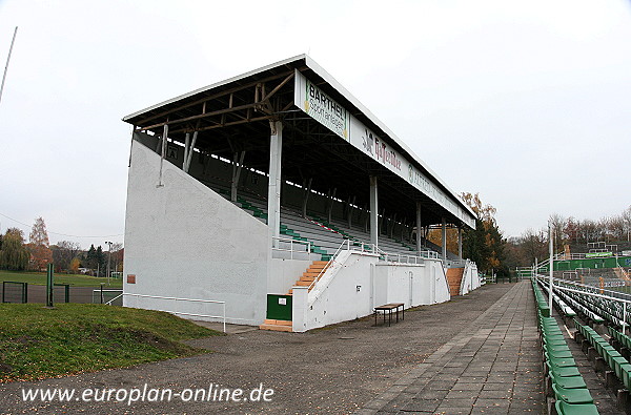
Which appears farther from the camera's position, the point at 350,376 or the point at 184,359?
the point at 184,359

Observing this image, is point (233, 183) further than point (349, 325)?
Yes

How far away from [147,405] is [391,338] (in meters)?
8.65

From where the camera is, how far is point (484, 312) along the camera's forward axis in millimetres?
21984

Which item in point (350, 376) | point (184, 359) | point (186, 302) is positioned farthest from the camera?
point (186, 302)

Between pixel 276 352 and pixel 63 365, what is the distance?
4902 millimetres

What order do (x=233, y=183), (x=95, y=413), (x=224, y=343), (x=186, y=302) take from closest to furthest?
(x=95, y=413) < (x=224, y=343) < (x=186, y=302) < (x=233, y=183)

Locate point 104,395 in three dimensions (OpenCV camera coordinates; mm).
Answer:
(-3156, 2818, 6832)

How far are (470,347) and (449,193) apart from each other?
32.3m

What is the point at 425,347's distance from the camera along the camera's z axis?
11711 mm

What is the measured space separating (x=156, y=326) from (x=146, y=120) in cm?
1179

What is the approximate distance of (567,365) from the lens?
5.59 m

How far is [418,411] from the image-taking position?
582 centimetres

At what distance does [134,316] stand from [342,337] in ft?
20.3

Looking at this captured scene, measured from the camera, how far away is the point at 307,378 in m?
8.23

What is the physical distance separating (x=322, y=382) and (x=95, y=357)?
14.4 feet

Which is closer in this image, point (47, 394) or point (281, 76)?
point (47, 394)

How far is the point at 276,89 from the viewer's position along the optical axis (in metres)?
16.4

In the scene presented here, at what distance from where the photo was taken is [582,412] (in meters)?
3.83

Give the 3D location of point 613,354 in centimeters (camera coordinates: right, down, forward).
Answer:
(410, 203, 628)

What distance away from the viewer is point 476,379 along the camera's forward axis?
292 inches

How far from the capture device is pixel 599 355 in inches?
297

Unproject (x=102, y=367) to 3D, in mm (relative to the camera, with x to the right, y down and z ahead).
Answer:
(-3882, 2914, 8320)
